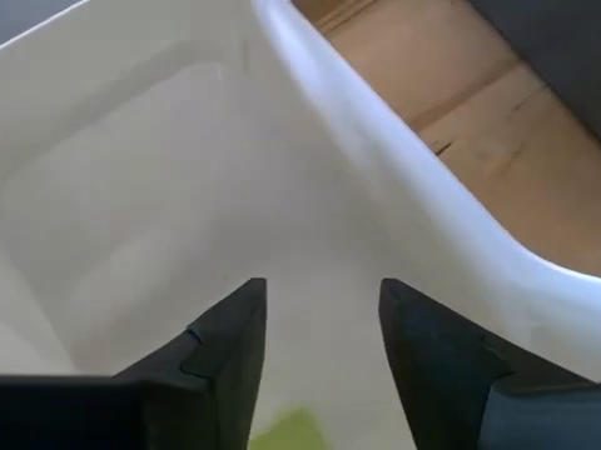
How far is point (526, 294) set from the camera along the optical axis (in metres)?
0.112

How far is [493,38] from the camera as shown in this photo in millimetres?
192

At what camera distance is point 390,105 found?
0.180 metres

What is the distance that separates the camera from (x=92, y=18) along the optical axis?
0.138 m

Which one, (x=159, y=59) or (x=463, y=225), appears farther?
(x=159, y=59)

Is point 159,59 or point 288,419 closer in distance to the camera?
point 288,419

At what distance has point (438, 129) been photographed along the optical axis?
177 mm

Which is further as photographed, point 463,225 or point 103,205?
point 103,205

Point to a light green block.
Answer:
[284, 433]

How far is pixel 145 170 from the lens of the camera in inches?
6.51

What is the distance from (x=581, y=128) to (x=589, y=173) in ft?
0.071

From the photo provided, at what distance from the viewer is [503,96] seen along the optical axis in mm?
183

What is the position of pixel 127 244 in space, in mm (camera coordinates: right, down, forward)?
(-68, 8, 157)

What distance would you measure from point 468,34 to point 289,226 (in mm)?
128

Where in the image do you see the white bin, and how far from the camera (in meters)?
(140, 213), 0.160 meters

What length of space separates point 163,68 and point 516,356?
16.6 centimetres

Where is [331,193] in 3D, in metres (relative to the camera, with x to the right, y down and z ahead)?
(0.012, -0.013, 0.165)

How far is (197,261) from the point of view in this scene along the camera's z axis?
0.156m

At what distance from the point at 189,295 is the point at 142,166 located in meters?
0.057
